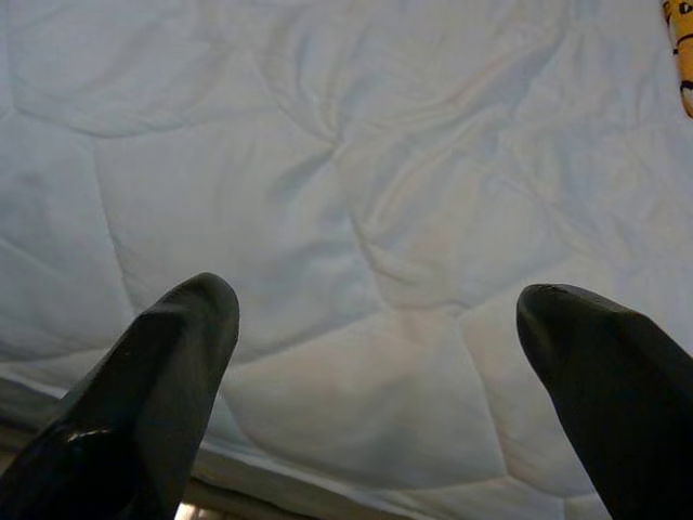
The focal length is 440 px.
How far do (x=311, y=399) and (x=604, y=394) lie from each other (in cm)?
14.9

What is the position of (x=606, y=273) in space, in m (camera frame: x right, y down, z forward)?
(0.142, 0.010, 0.238)

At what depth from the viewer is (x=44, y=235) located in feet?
0.61

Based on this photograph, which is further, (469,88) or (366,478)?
(469,88)

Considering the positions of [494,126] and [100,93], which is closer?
[100,93]

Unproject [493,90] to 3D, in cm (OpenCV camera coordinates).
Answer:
(9.5, -10.9, 28.6)

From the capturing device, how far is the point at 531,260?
0.23 m

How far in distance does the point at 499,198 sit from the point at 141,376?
21.8 centimetres

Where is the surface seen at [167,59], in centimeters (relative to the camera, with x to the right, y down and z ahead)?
(-9.2, -10.0, 21.9)

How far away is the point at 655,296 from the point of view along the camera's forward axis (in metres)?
0.24

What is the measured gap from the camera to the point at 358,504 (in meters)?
0.24

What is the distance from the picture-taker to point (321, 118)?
22.9cm

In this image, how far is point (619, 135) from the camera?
0.30 metres

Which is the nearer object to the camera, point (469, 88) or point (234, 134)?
point (234, 134)

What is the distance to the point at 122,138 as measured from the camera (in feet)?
0.65

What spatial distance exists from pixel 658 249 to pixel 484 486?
171mm

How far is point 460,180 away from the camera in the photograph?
23.8 centimetres

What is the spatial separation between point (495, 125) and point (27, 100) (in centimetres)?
24.7

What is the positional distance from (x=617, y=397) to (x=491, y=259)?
0.16m

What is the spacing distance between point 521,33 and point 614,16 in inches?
5.36

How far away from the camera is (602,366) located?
0.241 ft
